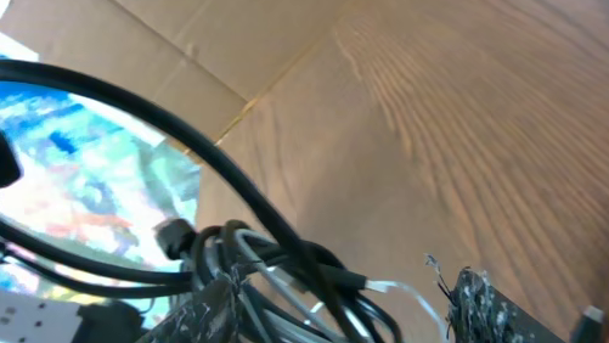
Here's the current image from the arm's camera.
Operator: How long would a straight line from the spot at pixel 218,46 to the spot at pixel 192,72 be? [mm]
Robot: 83 mm.
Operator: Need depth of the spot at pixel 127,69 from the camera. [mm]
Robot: 869 mm.
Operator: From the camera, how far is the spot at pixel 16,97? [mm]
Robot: 894 mm.
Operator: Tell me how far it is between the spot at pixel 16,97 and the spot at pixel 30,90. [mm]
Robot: 39 mm.
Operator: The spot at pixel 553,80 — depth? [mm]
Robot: 355 mm.
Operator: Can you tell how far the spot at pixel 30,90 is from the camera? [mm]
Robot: 887 mm.
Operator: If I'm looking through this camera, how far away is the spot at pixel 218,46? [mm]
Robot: 858 mm.
